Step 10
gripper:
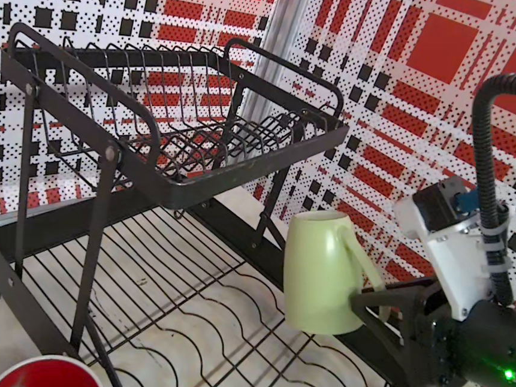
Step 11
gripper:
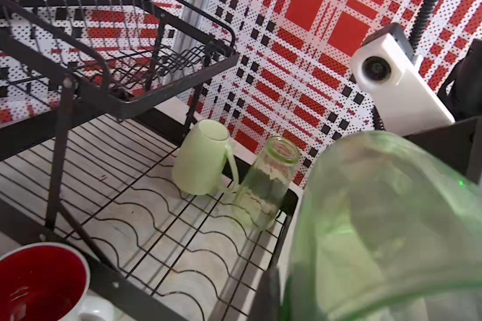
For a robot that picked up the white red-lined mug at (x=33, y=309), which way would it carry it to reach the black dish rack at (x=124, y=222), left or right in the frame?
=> Right.
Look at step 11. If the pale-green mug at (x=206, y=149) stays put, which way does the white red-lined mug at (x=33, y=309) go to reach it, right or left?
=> Right.
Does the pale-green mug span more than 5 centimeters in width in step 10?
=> Yes.
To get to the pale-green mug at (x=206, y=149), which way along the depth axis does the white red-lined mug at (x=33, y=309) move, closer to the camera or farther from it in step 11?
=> Farther.
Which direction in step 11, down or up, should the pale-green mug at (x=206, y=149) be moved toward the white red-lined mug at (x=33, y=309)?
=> Down.
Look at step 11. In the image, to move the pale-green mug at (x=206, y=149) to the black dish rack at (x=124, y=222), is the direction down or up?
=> Down.
